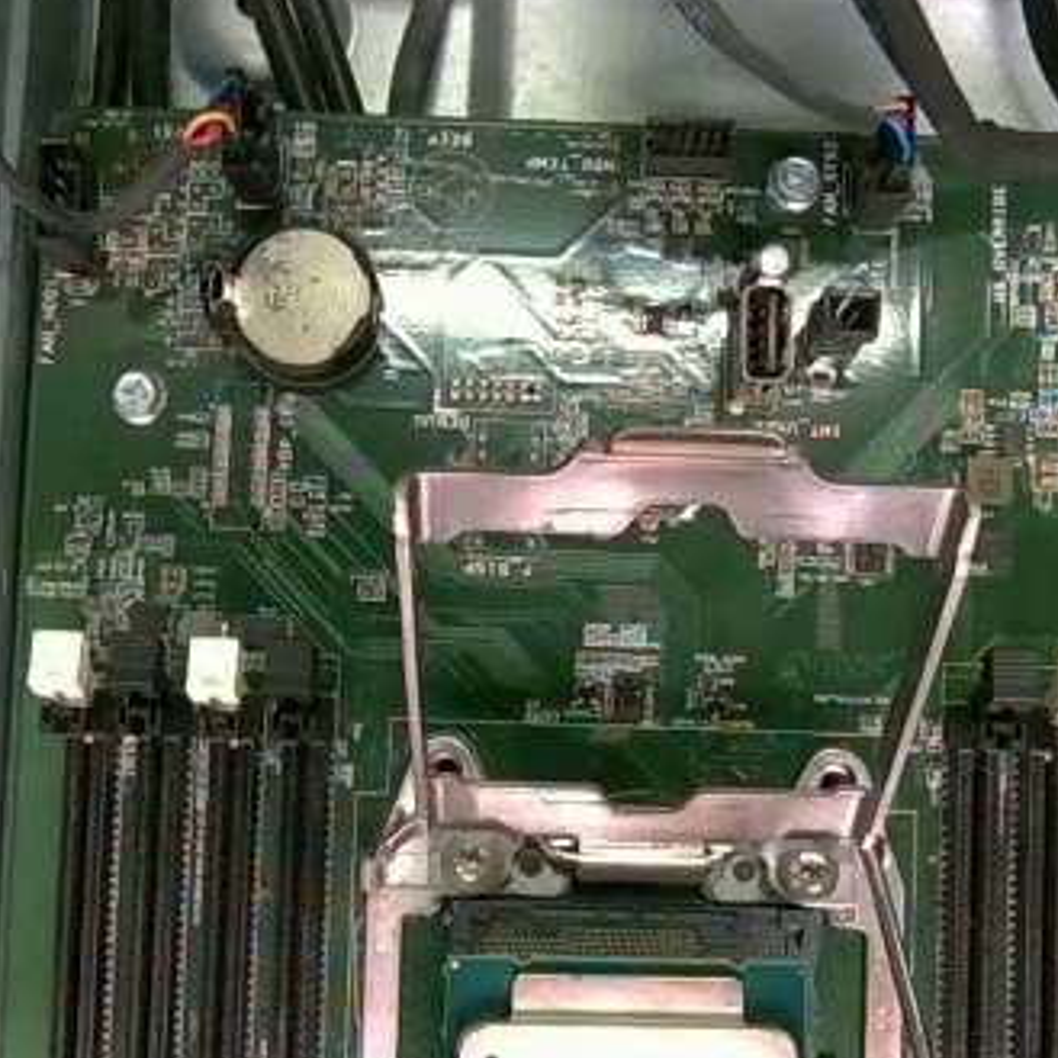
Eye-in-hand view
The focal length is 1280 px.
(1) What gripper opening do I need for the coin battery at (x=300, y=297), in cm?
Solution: 2.2 cm
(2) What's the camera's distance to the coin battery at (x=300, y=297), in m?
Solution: 0.180 m
